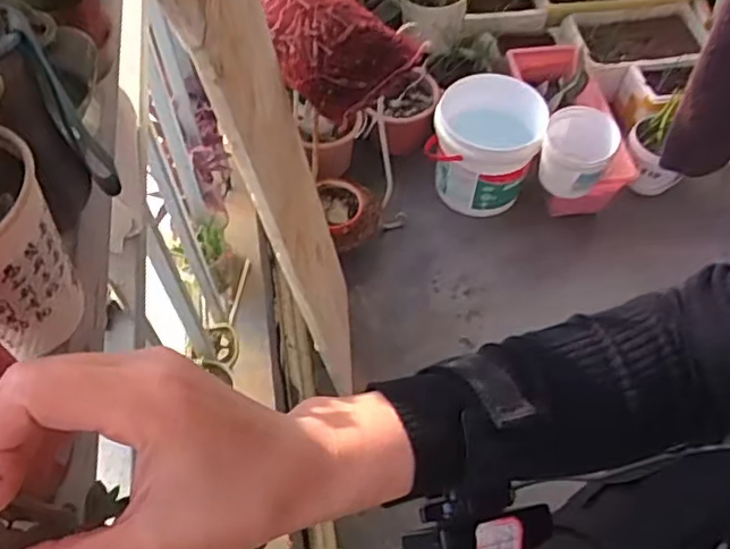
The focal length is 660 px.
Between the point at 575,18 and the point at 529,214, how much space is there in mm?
713

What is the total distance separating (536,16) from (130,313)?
71.46 inches

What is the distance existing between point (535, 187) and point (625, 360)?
58.99 inches

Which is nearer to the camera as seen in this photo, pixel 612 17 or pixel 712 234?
pixel 712 234

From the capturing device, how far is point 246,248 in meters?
1.39

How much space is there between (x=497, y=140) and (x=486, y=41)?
478mm

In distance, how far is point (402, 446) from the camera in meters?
0.27

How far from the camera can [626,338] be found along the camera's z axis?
0.32 m

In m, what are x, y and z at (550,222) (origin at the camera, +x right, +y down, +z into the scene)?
(0.482, -0.134, 1.723)

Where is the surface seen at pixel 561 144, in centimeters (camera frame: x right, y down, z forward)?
(44.3, -29.2, 149.2)

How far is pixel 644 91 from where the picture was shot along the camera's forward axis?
1.87 meters

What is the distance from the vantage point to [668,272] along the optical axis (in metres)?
1.68

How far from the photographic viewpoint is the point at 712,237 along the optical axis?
67.30 inches

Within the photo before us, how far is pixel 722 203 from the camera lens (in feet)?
5.65

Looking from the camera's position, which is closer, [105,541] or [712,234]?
[105,541]

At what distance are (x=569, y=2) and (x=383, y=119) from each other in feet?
2.59

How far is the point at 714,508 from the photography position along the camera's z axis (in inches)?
16.64

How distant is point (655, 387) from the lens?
12.28 inches

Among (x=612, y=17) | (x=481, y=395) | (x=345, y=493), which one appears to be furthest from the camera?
(x=612, y=17)

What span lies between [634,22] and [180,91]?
5.120 ft

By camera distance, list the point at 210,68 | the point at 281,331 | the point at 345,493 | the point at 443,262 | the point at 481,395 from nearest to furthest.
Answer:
the point at 345,493 → the point at 481,395 → the point at 210,68 → the point at 281,331 → the point at 443,262

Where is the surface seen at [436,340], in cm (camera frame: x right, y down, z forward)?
(16.3, 15.1, 150.5)
